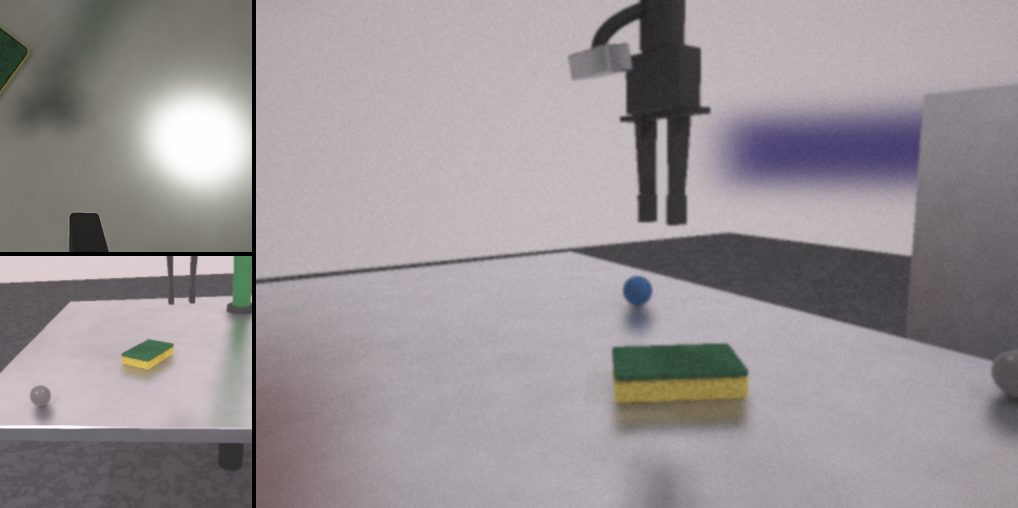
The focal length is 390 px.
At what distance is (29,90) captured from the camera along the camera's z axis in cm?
26.8

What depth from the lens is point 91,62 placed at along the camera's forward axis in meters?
0.272

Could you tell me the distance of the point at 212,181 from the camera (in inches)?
11.91

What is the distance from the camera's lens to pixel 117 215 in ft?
0.966

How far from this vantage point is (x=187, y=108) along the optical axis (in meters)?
0.290

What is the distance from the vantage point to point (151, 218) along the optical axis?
299mm

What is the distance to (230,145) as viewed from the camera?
0.300m

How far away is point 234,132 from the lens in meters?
0.299

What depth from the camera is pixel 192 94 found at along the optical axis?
289 mm
